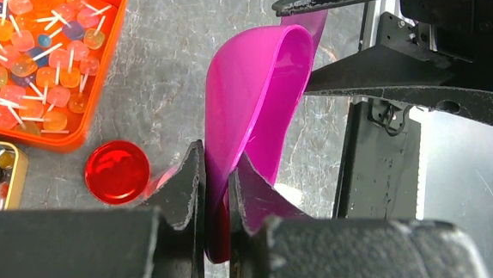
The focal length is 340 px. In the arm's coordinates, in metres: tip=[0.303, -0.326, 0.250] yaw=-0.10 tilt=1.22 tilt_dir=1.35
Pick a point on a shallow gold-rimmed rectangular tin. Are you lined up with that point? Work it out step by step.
Shallow gold-rimmed rectangular tin: at (18, 174)
Going straight down, the gripper lands at: (219, 149)
Error right in the image ≈ -0.125 m
Error up in the image ≈ 0.008 m (measured parallel to the ground, though from here the point appears below the landing spot)
Image right, in the arm's axes = (cos(yaw), sin(yaw)) = (cos(-0.10), sin(-0.10)) = (0.995, -0.100)
Image up, in the arm's axes = (-sin(yaw), cos(yaw)) = (0.100, 0.995)
Move = error right × image right + error up × image up = -0.125 × (0.995, -0.100) + 0.008 × (0.100, 0.995) = (-0.124, 0.020) m
New position = tip + move = (0.303, -0.326) + (-0.124, 0.020) = (0.179, -0.306) m
Length of the move = √((-0.124)² + 0.020²) = 0.126 m
Lined up (within 0.02 m)? 0.126 ≥ 0.02, so no
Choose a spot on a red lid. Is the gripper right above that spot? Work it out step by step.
Red lid: at (118, 166)
Going straight down, the gripper lands at: (219, 149)
Error right in the image ≈ -0.041 m
Error up in the image ≈ 0.023 m (measured parallel to the ground, though from here the point appears below the landing spot)
Image right, in the arm's axes = (cos(yaw), sin(yaw)) = (cos(-0.10), sin(-0.10)) = (0.995, -0.100)
Image up, in the arm's axes = (-sin(yaw), cos(yaw)) = (0.100, 0.995)
Move = error right × image right + error up × image up = -0.041 × (0.995, -0.100) + 0.023 × (0.100, 0.995) = (-0.038, 0.027) m
New position = tip + move = (0.303, -0.326) + (-0.038, 0.027) = (0.265, -0.299) m
Length of the move = √((-0.038)² + 0.027²) = 0.047 m
Lined up (within 0.02 m)? 0.047 ≥ 0.02, so no
